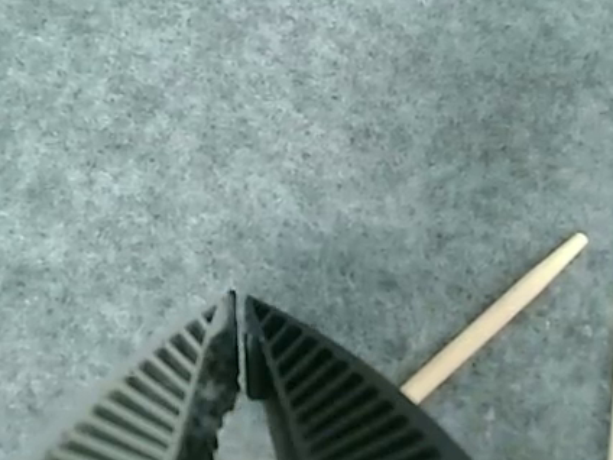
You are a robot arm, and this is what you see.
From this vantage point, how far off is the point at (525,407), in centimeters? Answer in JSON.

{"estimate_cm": 16.6}

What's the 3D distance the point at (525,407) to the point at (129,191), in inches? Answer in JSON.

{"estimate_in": 4.4}

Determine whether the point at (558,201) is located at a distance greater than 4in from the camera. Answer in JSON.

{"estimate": true}

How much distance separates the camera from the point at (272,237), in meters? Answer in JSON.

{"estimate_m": 0.160}

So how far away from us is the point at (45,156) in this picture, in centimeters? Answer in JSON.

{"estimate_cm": 15.5}

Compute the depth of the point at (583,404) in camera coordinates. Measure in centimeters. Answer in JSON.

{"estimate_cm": 16.8}

